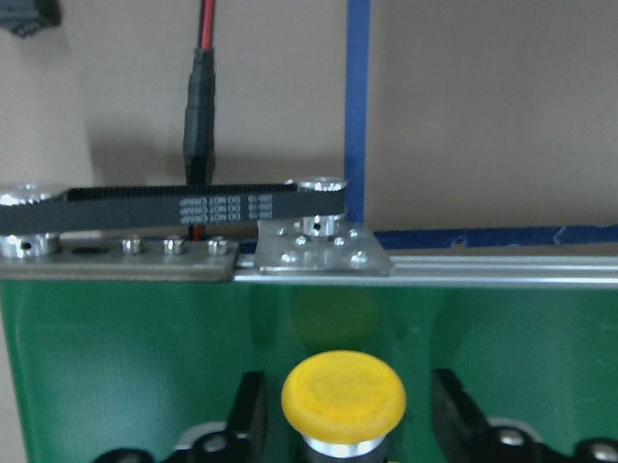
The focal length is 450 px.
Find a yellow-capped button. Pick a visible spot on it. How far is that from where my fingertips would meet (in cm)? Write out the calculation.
Where the fingertips would meet: pixel (346, 393), depth ≈ 16.0 cm
Yellow-capped button: pixel (342, 395), depth ≈ 13.9 cm
Forward = object depth − fingertip depth = 13.9 − 16.0 = -2.1 cm
Right of the fingertips ≈ -0.3 cm
Down from the fingertips ≈ -0.7 cm
Total distance = √(forward² + right² + down²) = √((-2.1)² + (-0.3)² + (-0.7)²) = 2.2 cm
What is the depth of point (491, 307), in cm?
15.5
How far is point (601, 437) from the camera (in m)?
0.173
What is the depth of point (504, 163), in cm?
21.7
